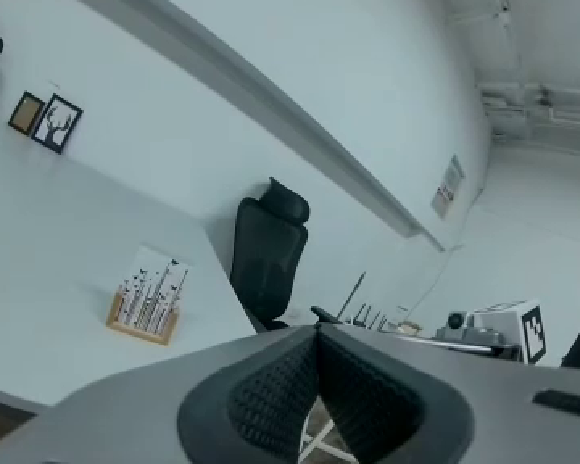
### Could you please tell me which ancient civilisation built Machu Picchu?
Machu Picchu was built by the Inca civilisation.

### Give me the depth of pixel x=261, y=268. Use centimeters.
117.4

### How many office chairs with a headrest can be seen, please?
Just one.

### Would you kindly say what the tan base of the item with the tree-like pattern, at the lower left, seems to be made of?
It seems to be wood.

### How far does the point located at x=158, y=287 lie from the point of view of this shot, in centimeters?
33.9

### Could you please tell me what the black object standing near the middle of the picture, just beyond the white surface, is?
It is a black office chair with a headrest.

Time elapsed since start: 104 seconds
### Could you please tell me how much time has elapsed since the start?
104 seconds.

